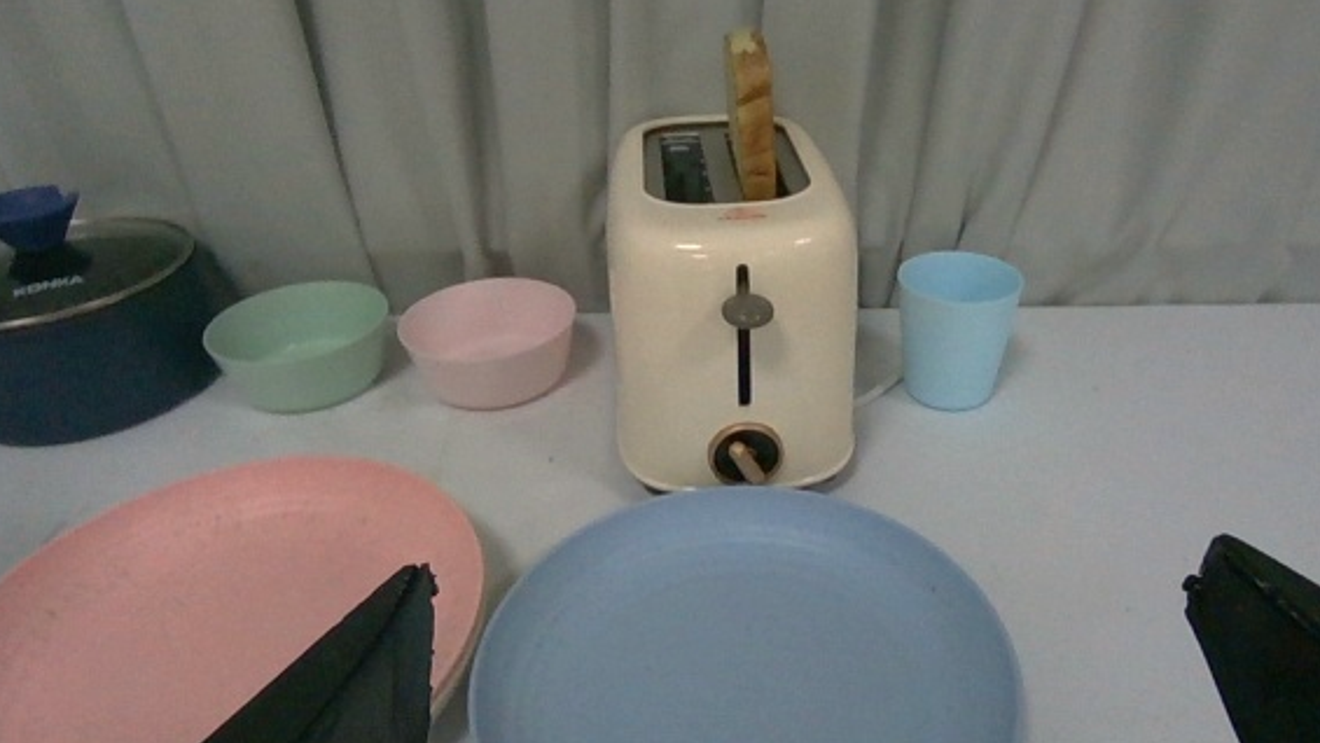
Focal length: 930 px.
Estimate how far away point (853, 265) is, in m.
0.474
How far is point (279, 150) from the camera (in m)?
0.624
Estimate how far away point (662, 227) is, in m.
0.453
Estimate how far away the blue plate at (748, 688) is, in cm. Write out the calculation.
True size ≈ 22.1 cm
Edge pixels: (470, 699), (1022, 699)
Size in pixels = 1022 − 470 = 552 px
Distance from the camera = focal length × true size / size in pixels = 930 × 22.1 / 552 = 37.2 cm
